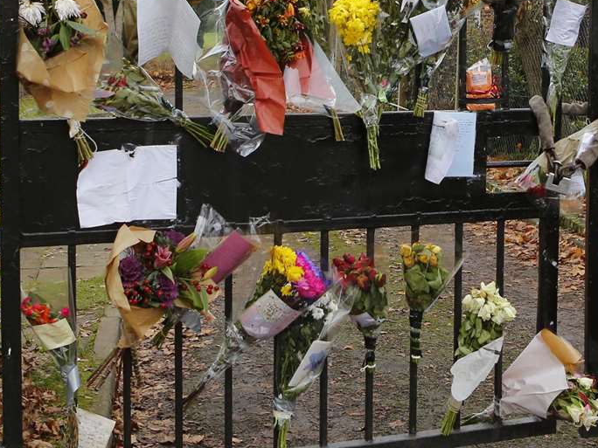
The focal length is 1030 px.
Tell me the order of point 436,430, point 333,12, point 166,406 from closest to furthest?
1. point 333,12
2. point 436,430
3. point 166,406

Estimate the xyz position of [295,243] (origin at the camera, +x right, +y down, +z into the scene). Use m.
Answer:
(-0.02, 0.18, 10.12)

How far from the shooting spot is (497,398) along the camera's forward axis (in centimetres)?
379

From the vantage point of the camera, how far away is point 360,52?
11.2 feet

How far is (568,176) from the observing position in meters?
3.44

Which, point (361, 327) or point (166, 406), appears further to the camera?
point (166, 406)

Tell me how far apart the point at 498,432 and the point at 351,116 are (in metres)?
1.29

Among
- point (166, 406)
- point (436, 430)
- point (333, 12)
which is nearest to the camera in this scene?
point (333, 12)

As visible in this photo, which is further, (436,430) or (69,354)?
(436,430)

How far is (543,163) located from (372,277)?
72cm

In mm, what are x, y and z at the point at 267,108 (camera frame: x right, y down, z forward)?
(-97, -372, 3333)

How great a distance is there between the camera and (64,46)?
325 centimetres

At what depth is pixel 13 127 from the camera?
10.9 feet

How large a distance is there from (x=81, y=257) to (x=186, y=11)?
19.7ft

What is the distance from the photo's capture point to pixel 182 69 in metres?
3.33

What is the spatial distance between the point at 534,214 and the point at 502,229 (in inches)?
5.5

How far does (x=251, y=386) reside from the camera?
18.9 feet

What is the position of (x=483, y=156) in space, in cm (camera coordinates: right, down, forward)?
(65, -24, 357)

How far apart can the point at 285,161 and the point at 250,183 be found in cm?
14

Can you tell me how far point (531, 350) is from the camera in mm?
3668

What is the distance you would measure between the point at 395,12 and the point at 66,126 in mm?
1104

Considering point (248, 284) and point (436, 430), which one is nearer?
point (248, 284)

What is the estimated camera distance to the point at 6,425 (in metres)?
3.53
